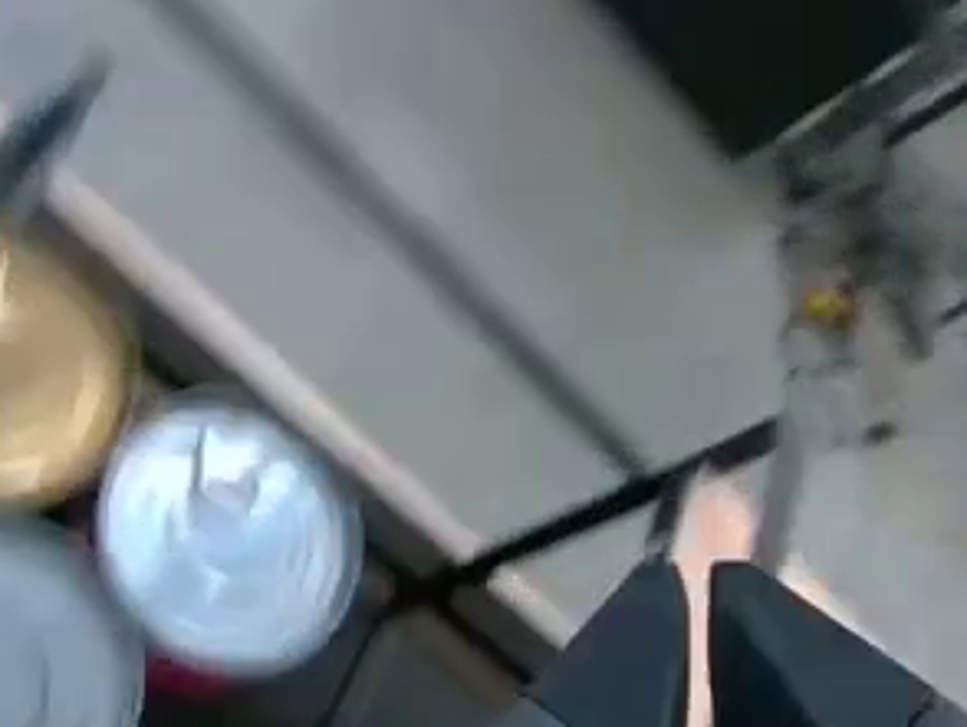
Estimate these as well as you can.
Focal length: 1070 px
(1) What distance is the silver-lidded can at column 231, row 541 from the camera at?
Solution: Roughly 318 mm.
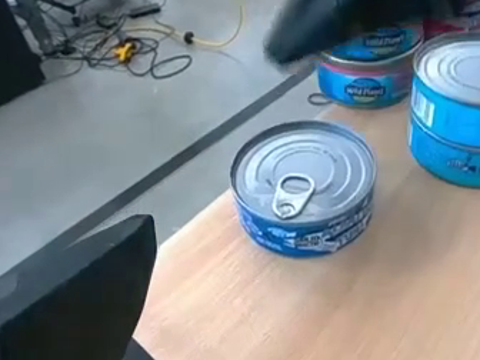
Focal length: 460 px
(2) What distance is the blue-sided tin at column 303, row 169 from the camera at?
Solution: Roughly 272 mm.
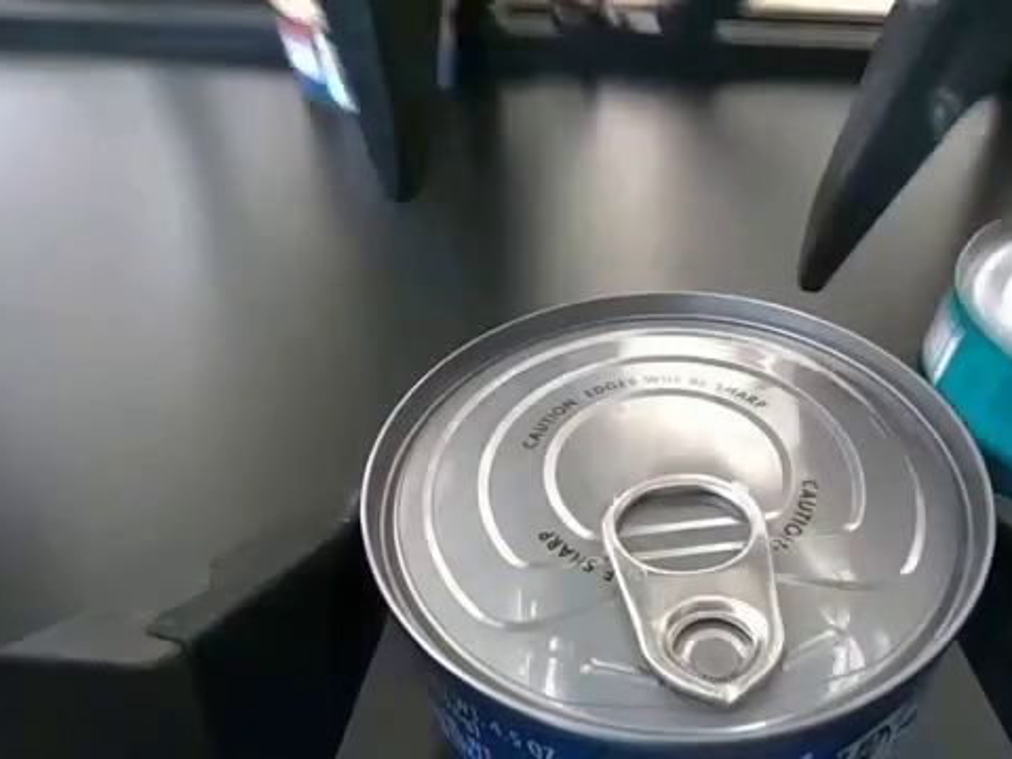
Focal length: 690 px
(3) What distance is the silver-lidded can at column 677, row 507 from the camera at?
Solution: Roughly 88 mm.
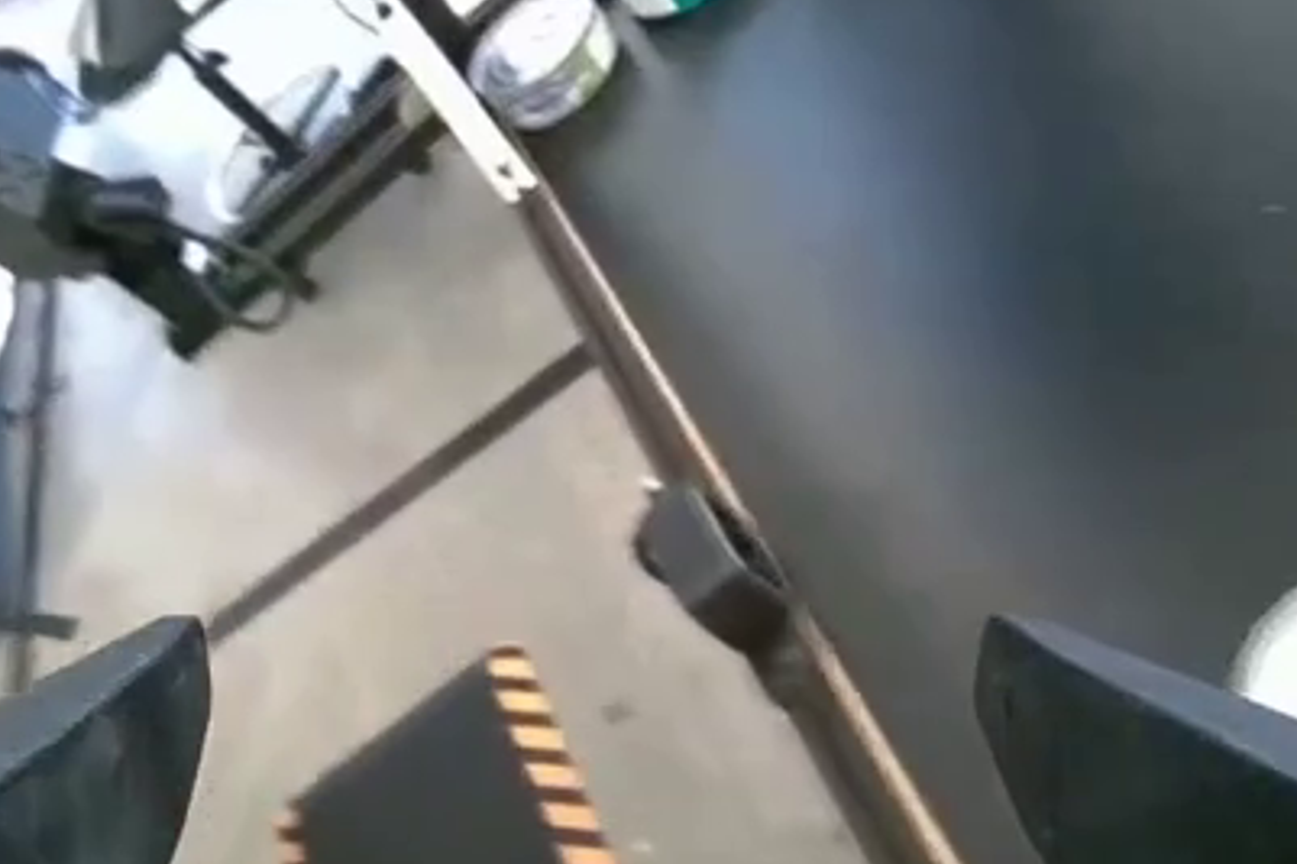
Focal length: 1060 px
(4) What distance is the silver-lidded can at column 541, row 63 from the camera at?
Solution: Roughly 599 mm.
